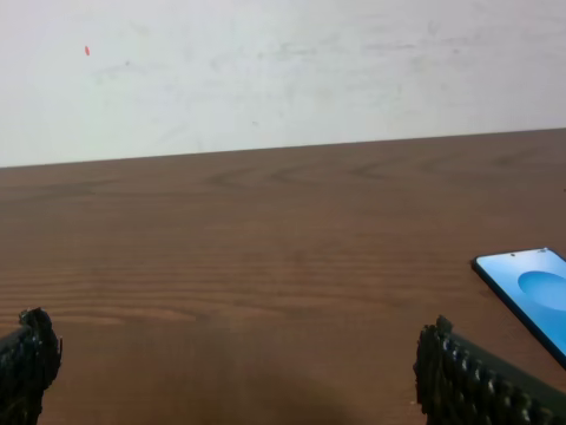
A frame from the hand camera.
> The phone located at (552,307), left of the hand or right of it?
Right.
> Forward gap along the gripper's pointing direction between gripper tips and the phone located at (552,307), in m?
0.164 m.
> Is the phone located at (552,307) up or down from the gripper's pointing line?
Down.
